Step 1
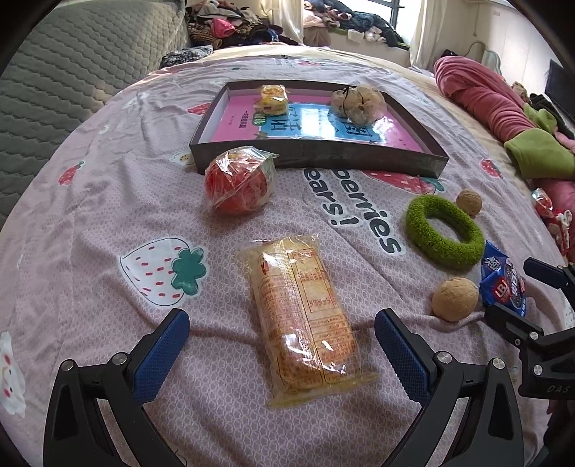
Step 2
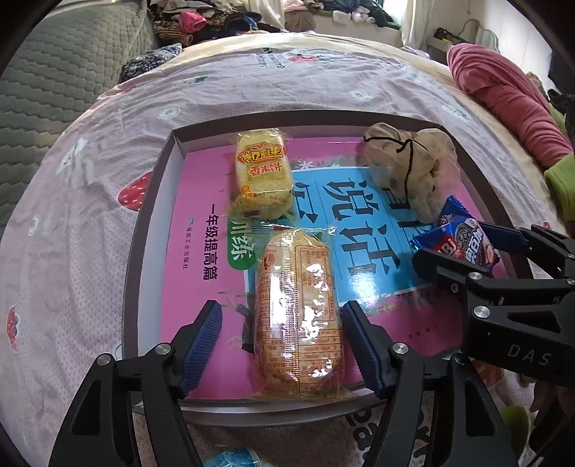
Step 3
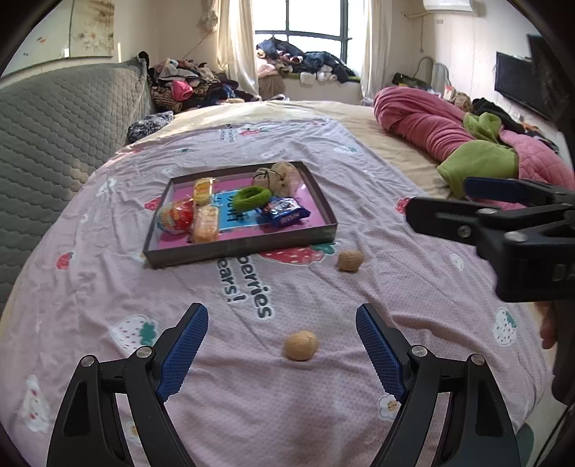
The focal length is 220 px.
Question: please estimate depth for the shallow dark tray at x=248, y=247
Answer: 12.6 inches

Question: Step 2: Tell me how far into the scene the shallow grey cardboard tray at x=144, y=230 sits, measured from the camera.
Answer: 5.1 inches

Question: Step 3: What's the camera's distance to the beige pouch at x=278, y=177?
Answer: 16.0 inches

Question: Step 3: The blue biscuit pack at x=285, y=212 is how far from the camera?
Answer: 13.6 inches

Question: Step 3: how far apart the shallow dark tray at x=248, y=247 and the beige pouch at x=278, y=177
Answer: 6.4 inches

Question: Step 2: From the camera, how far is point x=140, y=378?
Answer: 2.1 inches

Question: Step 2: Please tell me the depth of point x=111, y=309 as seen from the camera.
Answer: 4.9 inches

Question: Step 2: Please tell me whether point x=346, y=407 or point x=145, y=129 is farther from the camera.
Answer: Point x=145, y=129

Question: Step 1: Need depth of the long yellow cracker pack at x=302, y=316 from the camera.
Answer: 4.0 inches

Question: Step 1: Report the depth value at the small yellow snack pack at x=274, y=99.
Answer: 10.4 inches

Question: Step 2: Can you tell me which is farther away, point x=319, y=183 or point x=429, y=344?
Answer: Point x=319, y=183

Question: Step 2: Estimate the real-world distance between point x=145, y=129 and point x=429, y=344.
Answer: 14.9 inches

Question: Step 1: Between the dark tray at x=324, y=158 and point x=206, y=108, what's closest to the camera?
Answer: The dark tray at x=324, y=158

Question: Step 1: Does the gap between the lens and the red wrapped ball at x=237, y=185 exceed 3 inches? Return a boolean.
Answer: True

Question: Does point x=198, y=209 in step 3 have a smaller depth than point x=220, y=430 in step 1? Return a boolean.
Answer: False

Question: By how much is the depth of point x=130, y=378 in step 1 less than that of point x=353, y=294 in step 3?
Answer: 8.2 inches

